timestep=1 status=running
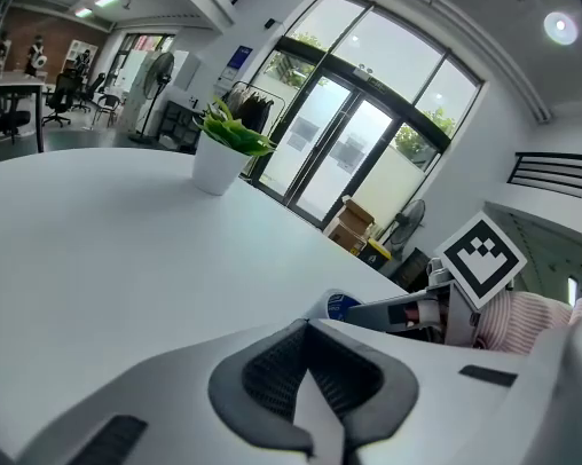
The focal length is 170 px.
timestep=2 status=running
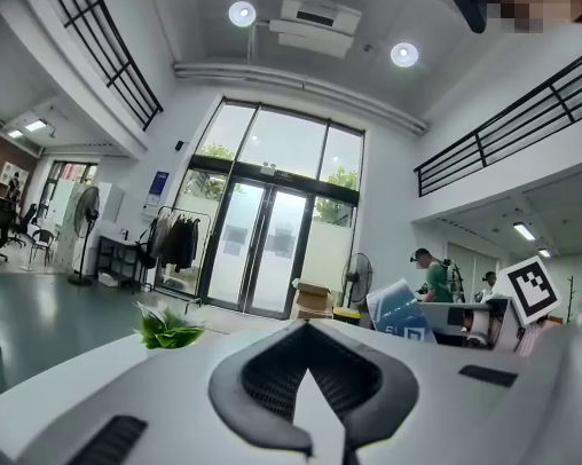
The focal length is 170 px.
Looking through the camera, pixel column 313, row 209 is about 3.25 meters away.
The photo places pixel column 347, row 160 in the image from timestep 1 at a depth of 2.69 meters.
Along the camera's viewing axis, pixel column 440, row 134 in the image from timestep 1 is 2.10 meters out.
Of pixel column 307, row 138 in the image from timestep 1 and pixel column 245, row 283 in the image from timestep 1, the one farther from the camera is pixel column 307, row 138 in the image from timestep 1.
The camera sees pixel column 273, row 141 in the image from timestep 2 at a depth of 3.43 meters.
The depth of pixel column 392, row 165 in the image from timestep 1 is 2.53 meters.
